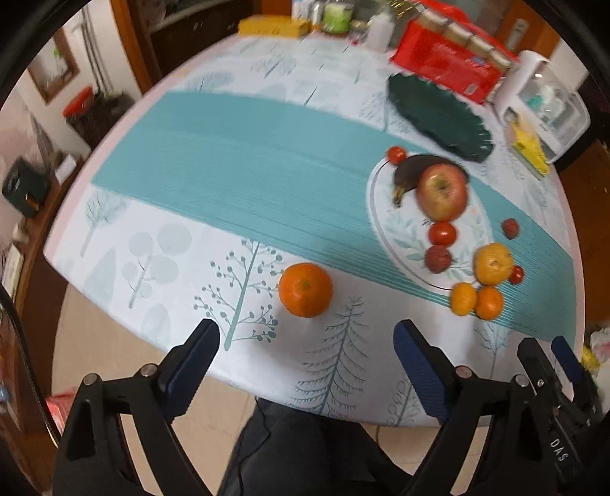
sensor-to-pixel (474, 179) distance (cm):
29.5
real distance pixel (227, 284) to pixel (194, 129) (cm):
23.5
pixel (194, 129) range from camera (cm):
27.5
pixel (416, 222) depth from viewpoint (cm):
25.4
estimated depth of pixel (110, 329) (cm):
78.8
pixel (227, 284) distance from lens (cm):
21.4
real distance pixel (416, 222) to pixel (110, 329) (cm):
123.2
